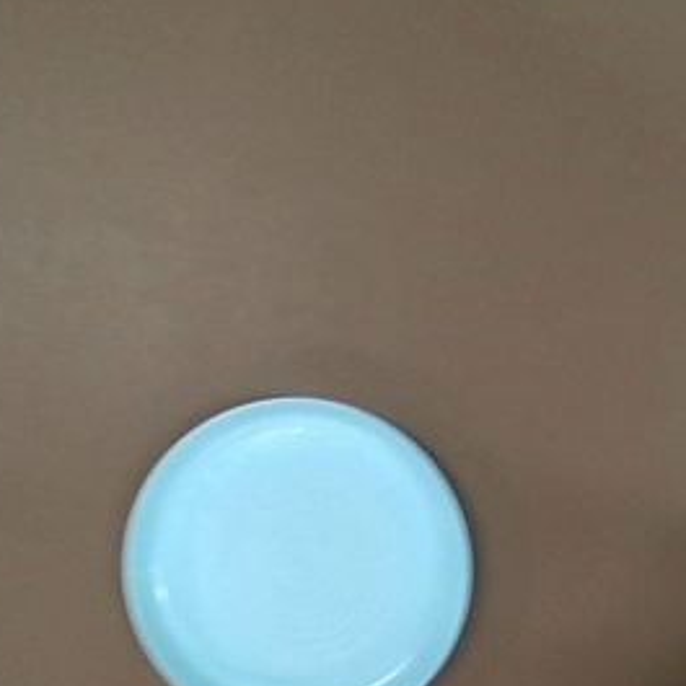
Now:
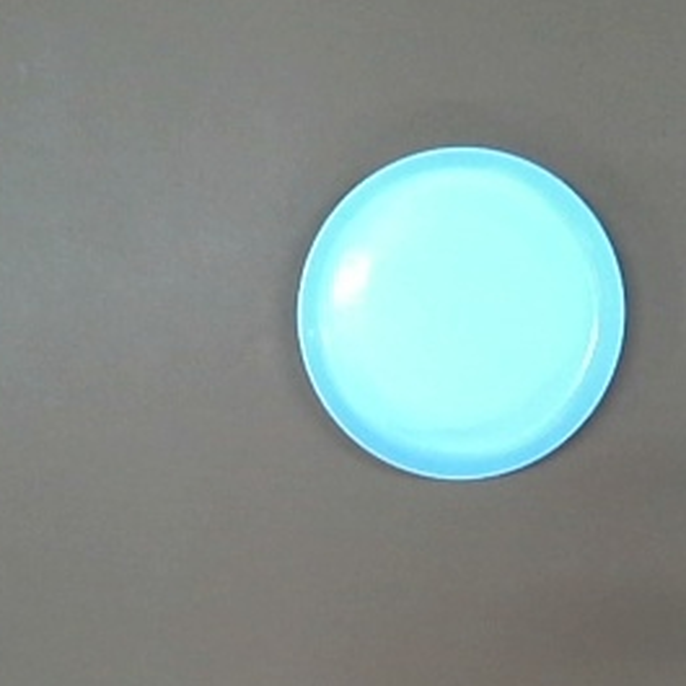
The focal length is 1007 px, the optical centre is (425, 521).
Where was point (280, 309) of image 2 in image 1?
[118, 517]
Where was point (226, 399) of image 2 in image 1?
[42, 587]
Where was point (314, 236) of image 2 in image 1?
[164, 454]
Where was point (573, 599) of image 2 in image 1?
out of view
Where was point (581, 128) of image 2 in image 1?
[468, 410]
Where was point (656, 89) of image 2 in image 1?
[551, 391]
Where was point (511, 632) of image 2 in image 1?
out of view
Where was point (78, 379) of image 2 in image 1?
out of view
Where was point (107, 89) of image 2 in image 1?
out of view
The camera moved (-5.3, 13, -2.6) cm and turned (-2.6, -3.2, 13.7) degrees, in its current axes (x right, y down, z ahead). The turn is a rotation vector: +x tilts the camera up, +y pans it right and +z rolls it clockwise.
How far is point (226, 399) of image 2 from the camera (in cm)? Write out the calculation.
In image 1: (42, 587)
Lens distortion: small
With the camera's turn undone = (42, 587) rotated by (2.6, 3.2, -13.7) degrees = (126, 621)
Disparity in y = 621 - 399 = 222 px
Pixels from centre = 621 - 521 = 100 px
Depth = (focal length * move down - pixels from centre * move ahead) / disparity = (1007 * 13 - 100 * (-2.6)) / 222 = (13091 - (-260)) / 222 = 13351 / 222 = 60.1 cm
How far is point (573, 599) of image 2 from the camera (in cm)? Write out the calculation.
In image 1: out of view, so can't triangulate
Estimated depth ≈ 61.5 cm
